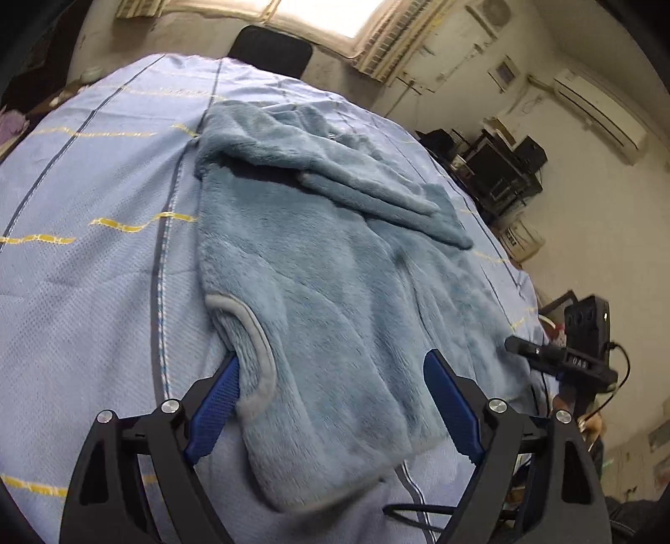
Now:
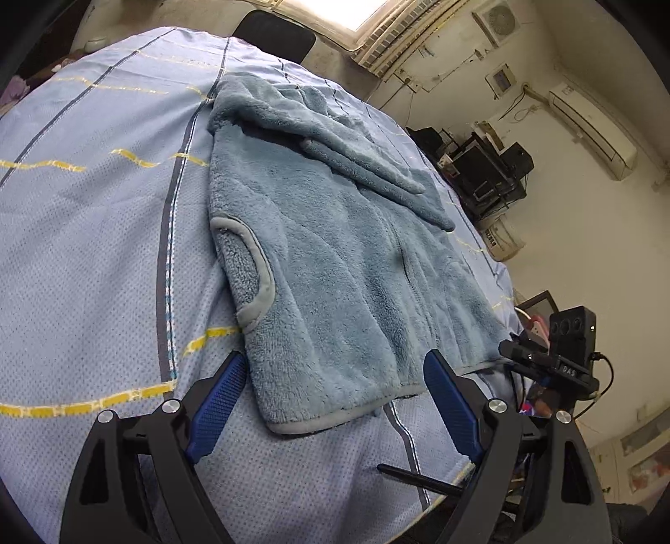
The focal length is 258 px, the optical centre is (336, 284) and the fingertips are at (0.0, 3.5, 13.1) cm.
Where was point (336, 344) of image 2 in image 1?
[341, 419]
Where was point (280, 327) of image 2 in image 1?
[278, 425]
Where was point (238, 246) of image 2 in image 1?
[237, 330]
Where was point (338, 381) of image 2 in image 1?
[343, 459]
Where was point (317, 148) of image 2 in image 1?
[315, 181]
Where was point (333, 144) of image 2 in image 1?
[333, 175]
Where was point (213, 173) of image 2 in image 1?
[200, 233]
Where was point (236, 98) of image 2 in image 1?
[220, 137]
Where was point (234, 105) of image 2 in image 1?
[218, 146]
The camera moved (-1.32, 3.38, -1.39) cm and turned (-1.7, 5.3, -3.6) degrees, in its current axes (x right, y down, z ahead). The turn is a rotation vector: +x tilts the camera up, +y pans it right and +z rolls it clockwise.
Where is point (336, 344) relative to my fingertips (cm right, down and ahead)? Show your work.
Match in image 1: (341, 419)
Lens distortion: too large to triangulate
Estimated depth ~ 13.5 cm
Right of the camera = (x - centre x) * depth / focal length = (336 - 336) * 13.5 / 258 = 0.0 cm
Down from the camera = (y - centre y) * depth / focal length = (344 - 284) * 13.5 / 258 = 3.1 cm
Offset = (right, down, depth) - fingertips = (0.0, 3.1, 13.5) - (0.0, 3.5, 13.1) = (0.0, -0.4, 0.4) cm
Between the fingers? maybe
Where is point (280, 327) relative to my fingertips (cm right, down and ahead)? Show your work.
Match in image 1: (278, 425)
Lens distortion: too large to triangulate
Estimated depth ~ 11.7 cm
Right of the camera = (x - centre x) * depth / focal length = (280 - 336) * 11.7 / 258 = -2.5 cm
Down from the camera = (y - centre y) * depth / focal length = (327 - 284) * 11.7 / 258 = 1.9 cm
Offset = (right, down, depth) - fingertips = (-2.5, 1.9, 11.7) - (0.0, 3.5, 13.1) = (-2.5, -1.6, -1.4) cm
Between the fingers? maybe
